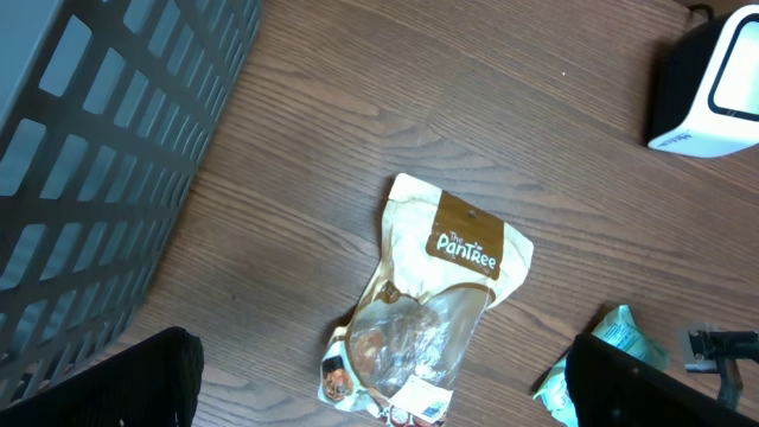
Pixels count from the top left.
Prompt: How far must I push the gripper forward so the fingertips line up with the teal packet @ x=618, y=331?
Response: The teal packet @ x=618, y=331 is 21.4 centimeters ahead.

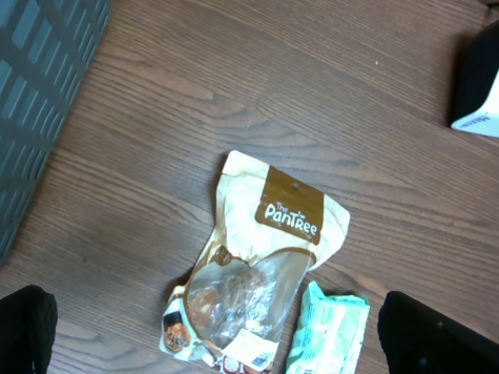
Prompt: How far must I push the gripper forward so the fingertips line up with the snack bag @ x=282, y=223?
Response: The snack bag @ x=282, y=223 is 21.1 centimeters ahead.

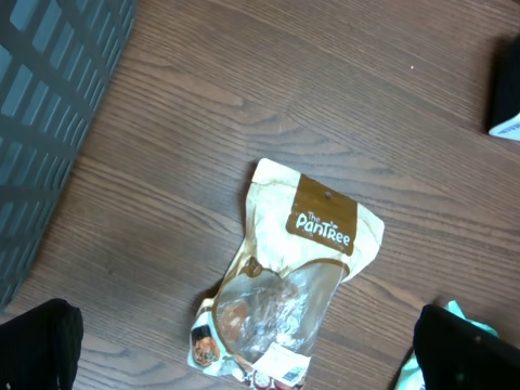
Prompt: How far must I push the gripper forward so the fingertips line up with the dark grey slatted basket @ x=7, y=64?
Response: The dark grey slatted basket @ x=7, y=64 is 10.4 centimeters ahead.

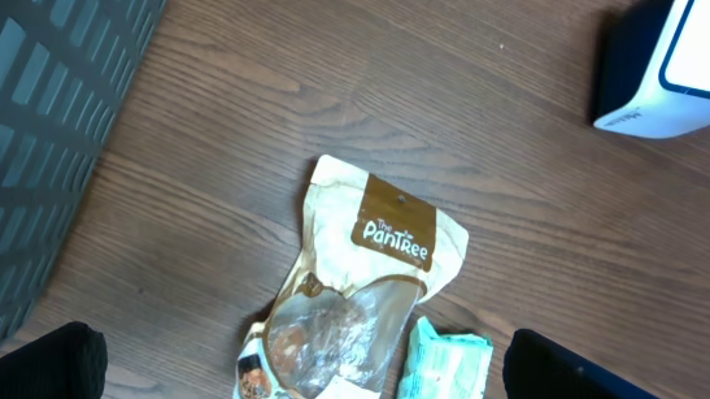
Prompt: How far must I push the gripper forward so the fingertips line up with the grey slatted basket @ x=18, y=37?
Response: The grey slatted basket @ x=18, y=37 is 10.4 centimeters ahead.

